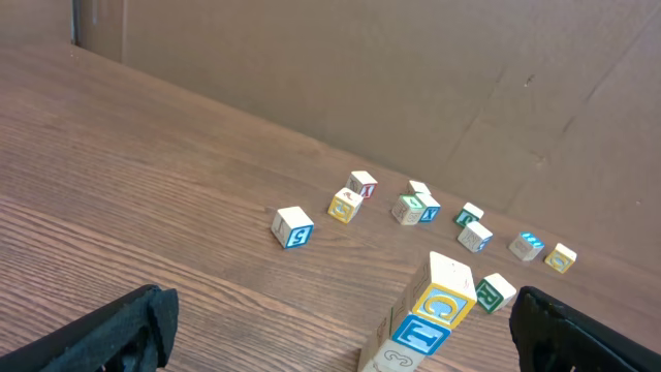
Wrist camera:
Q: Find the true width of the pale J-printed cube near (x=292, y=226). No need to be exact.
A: about 5 cm
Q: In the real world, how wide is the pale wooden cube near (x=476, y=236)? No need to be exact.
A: about 4 cm
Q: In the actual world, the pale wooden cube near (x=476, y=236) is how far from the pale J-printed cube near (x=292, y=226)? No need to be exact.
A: about 28 cm
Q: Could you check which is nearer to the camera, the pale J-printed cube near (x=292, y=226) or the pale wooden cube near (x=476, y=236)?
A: the pale J-printed cube
